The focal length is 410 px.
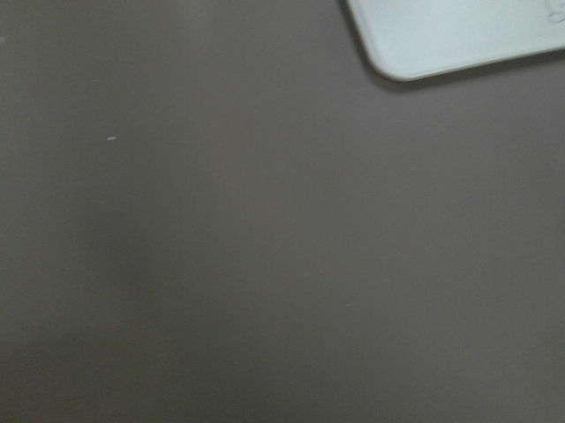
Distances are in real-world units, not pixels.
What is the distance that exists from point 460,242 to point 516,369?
10.9 centimetres

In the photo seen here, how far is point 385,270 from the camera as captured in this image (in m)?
0.338

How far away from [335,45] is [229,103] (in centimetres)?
11.5

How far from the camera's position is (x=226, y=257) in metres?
0.332

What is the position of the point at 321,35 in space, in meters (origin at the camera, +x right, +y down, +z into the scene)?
(0.037, -0.168, 0.386)

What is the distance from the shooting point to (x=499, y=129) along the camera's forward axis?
1.227 feet

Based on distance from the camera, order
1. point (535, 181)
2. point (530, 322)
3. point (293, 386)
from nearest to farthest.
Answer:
point (293, 386), point (530, 322), point (535, 181)

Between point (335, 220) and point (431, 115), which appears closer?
point (335, 220)

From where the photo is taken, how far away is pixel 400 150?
36.3 cm

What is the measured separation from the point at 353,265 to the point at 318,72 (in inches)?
7.03

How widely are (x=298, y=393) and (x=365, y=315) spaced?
0.080m

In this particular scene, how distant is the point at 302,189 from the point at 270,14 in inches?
6.98

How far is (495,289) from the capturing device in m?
0.341

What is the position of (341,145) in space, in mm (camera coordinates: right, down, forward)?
(51, -60, 361)

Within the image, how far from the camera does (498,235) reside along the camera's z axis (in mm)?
352

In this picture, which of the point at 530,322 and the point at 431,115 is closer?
the point at 530,322

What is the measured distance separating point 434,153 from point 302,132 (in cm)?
11.9

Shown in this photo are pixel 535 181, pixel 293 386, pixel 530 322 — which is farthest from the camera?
pixel 535 181

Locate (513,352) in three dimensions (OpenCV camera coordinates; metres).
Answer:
(0.187, 0.112, 0.332)

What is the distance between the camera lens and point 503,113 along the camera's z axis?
378mm

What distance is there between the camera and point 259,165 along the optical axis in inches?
13.92

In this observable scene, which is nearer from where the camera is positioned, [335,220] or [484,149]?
[335,220]

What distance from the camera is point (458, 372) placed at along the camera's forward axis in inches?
12.82
